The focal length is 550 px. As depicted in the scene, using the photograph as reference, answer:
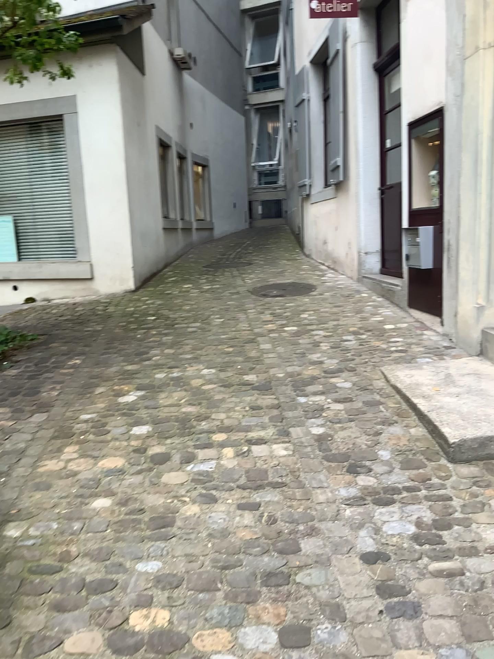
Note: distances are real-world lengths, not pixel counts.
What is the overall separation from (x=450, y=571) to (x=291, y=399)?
4.73 ft

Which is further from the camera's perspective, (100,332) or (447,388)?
(100,332)

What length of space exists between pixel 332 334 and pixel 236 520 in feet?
7.66

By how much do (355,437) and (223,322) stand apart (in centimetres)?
232

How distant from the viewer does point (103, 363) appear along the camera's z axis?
3967 mm

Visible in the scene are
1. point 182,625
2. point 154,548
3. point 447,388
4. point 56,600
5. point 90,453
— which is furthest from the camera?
point 447,388

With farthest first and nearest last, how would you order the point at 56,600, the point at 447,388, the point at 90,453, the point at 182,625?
the point at 447,388 → the point at 90,453 → the point at 56,600 → the point at 182,625

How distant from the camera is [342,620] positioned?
170 cm

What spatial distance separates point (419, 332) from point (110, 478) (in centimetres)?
263

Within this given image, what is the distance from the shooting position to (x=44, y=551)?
200 cm

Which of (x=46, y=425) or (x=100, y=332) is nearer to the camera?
(x=46, y=425)

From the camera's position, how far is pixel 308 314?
4902mm

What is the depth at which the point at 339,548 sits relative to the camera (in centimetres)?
199

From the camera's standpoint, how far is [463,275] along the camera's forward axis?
3807mm

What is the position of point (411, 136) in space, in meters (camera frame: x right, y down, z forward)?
(1.35, -1.51, 4.47)

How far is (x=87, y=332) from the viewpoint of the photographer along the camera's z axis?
4.75m

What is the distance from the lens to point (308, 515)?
7.12ft

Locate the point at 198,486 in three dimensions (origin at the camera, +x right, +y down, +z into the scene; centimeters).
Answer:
(-21, 71, 237)

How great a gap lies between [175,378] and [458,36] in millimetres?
2846

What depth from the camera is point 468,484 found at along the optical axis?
229 centimetres

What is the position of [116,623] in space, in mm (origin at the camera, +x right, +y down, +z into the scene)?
(-402, 928, 1697)

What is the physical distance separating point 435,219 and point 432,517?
2.97 metres

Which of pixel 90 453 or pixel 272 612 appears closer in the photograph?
pixel 272 612
